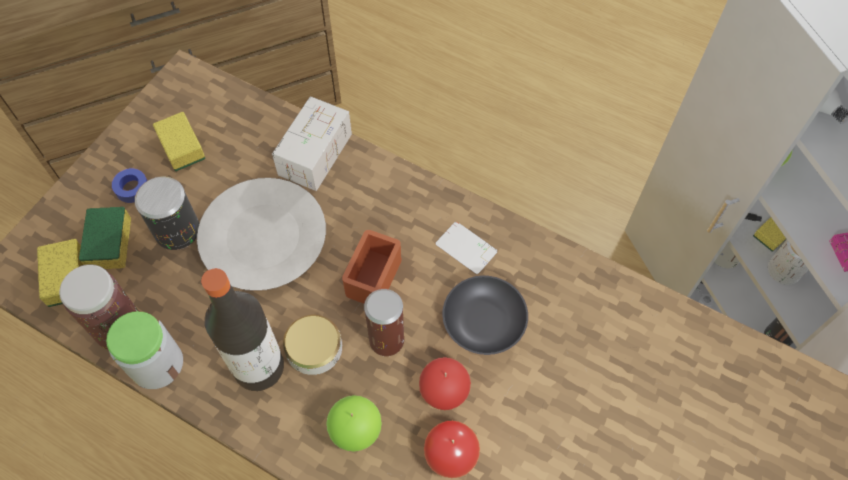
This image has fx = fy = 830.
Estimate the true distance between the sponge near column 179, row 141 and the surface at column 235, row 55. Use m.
About 0.89 m apart.
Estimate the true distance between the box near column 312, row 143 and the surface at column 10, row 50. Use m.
About 1.00 m apart.
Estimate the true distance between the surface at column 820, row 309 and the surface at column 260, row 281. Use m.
About 1.24 m apart.
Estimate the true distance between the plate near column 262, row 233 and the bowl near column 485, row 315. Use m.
About 0.38 m apart.
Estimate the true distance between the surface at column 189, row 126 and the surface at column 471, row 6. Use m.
About 1.60 m apart.
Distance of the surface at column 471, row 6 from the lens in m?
2.77 m or so.
